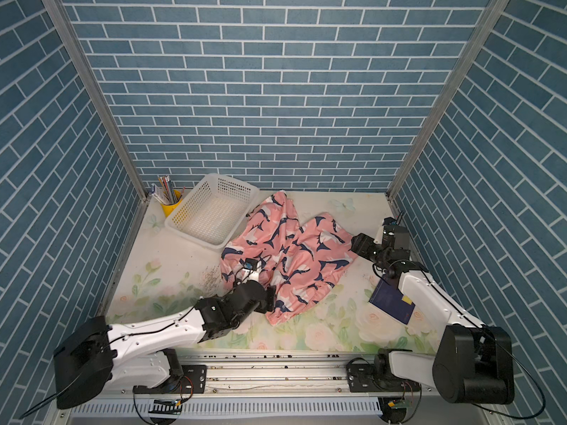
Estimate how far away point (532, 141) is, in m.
0.631
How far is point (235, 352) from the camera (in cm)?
81.8
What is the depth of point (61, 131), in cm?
74.7
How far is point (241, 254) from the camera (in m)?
1.009
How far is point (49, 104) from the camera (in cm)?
70.4
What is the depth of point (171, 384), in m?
0.644
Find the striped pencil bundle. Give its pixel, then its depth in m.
(171, 196), 1.069 m
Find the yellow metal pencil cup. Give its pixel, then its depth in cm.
(167, 209), 105.4 cm
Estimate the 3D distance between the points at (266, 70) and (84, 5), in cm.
53.4
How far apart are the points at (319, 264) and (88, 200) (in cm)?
83.0
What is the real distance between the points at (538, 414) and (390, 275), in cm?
30.9
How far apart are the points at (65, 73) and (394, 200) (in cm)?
137.1
